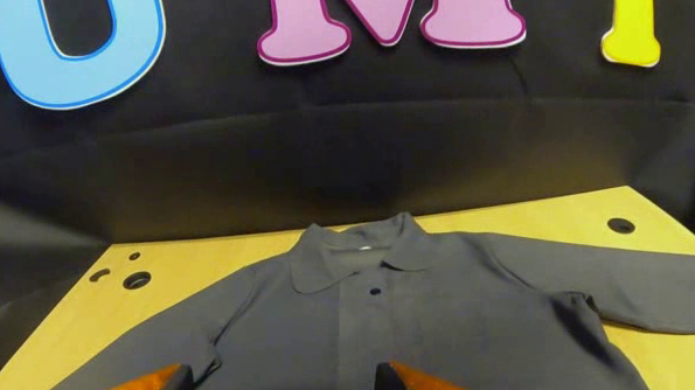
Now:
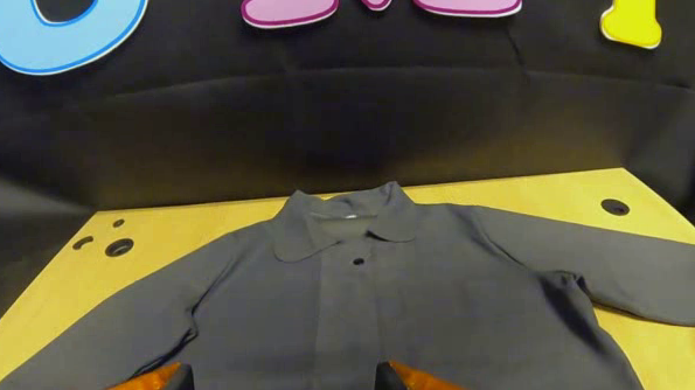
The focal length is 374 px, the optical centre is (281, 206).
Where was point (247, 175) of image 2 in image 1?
[261, 209]
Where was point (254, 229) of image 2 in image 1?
[271, 262]
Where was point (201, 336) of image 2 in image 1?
[224, 366]
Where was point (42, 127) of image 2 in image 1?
[58, 160]
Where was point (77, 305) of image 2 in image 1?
[97, 336]
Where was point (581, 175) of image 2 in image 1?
[586, 196]
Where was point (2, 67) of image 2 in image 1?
[19, 100]
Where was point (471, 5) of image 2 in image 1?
[478, 36]
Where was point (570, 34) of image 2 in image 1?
[572, 58]
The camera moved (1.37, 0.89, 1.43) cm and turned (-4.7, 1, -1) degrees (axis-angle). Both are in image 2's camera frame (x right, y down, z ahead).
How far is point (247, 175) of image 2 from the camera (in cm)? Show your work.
Same point in image 1: (261, 209)
Lens distortion: small
Corrected for the turn = (261, 209) rotated by (4.7, -1, 1) degrees = (255, 178)
Disparity in x = 255 - 247 = 8 px, too small to triangulate
Depth ≈ 59.8 cm
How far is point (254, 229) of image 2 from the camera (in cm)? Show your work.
Same point in image 1: (271, 262)
Lens distortion: too large to triangulate
Depth ≈ 55.8 cm
